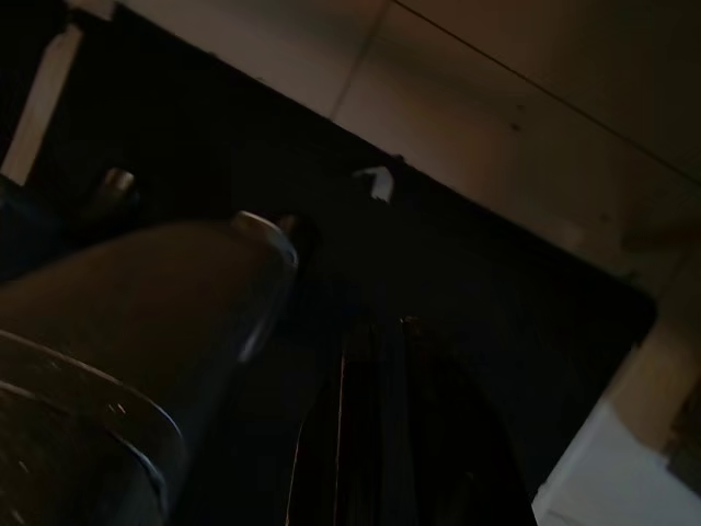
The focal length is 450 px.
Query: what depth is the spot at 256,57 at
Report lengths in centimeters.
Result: The depth is 61cm.
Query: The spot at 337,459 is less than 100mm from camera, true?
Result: Yes.
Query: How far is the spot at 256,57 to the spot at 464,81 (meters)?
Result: Best guess: 0.29m.
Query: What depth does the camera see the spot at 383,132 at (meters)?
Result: The depth is 0.61m.
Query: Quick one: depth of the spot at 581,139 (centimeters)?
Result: The spot at 581,139 sits about 60cm away.
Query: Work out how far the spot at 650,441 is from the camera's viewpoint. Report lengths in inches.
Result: It's 25in away.
